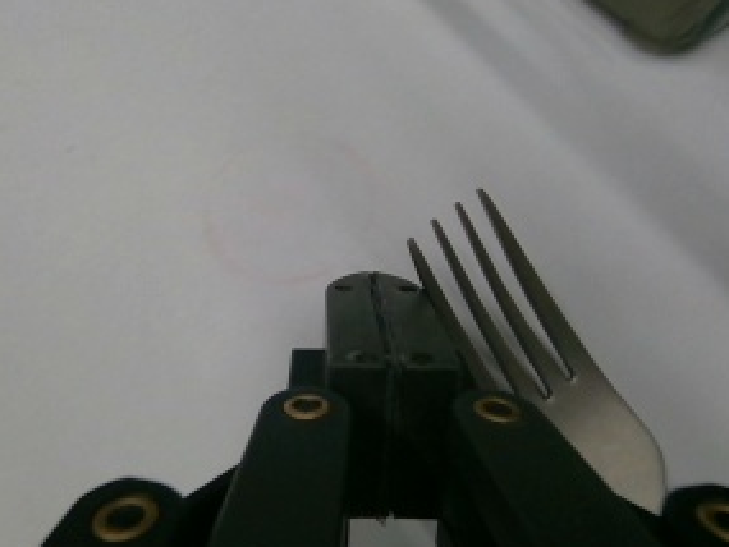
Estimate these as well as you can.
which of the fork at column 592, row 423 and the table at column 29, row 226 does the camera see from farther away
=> The table is farther.
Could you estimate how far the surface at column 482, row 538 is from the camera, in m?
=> About 0.06 m.
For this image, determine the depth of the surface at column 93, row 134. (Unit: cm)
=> Around 14 cm.
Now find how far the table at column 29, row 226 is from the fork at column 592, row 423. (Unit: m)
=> I'd say 0.13 m.
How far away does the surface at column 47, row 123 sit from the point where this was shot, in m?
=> I'd estimate 0.14 m.
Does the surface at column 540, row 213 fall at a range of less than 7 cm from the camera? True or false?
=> False
